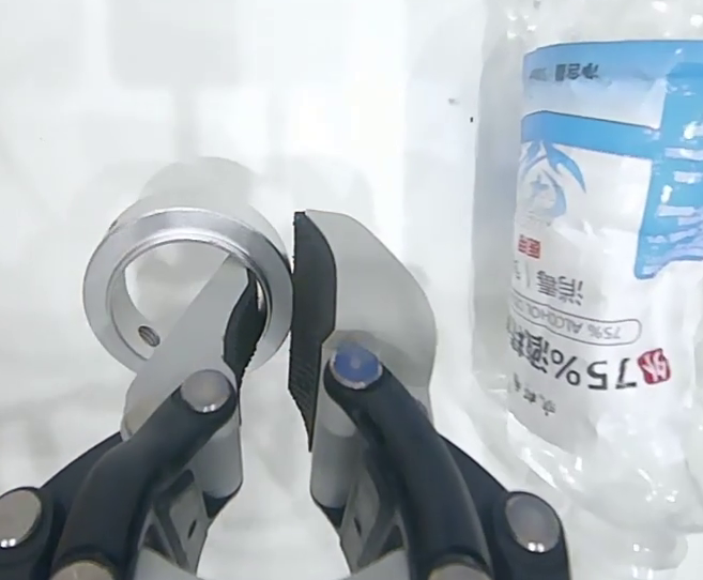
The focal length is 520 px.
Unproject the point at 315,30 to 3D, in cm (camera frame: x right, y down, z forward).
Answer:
(-1.0, -7.0, 13.5)

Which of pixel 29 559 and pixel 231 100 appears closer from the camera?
pixel 29 559

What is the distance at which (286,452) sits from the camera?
0.588ft

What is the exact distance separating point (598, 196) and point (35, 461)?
0.615 ft

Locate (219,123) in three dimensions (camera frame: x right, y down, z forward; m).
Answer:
(-0.038, -0.045, 0.141)

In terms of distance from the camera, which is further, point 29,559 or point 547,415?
point 547,415

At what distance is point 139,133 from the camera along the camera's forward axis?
5.52 inches

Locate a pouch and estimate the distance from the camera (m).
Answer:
[693,261], 0.111 m

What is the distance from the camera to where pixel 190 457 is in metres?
0.079

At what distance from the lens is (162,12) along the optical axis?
13.0cm

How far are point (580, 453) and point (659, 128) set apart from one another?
0.239ft

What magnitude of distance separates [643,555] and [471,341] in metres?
0.068

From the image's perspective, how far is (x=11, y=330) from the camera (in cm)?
15.7

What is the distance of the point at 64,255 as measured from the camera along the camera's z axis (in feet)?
0.493

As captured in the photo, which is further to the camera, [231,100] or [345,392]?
[231,100]

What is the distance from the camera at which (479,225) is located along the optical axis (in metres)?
0.158

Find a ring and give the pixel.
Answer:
(107,302)

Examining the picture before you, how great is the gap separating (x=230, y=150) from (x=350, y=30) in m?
0.048

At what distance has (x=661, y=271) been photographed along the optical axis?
0.110 meters
